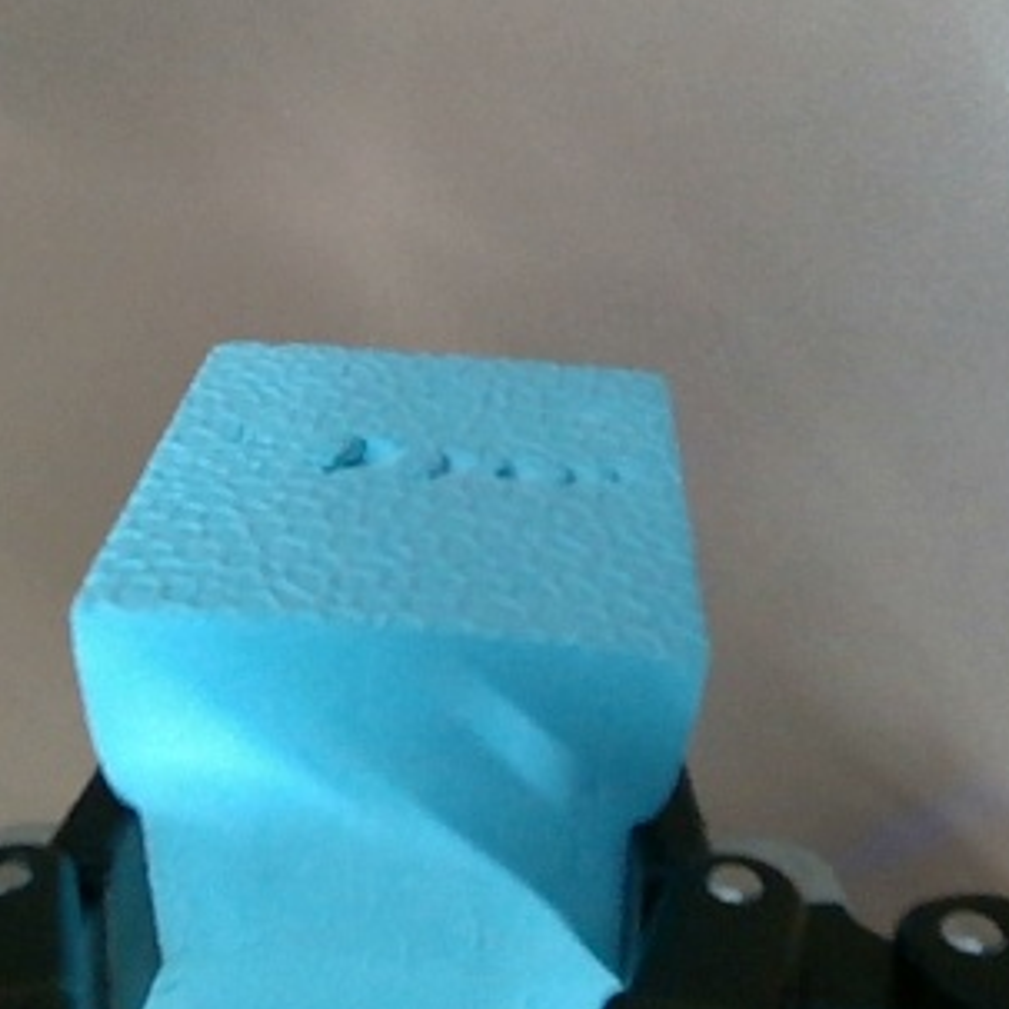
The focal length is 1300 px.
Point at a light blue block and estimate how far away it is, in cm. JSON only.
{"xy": [394, 654], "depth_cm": 12.0}
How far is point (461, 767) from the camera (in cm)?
12.6
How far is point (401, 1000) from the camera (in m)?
0.14
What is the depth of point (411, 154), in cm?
29.2
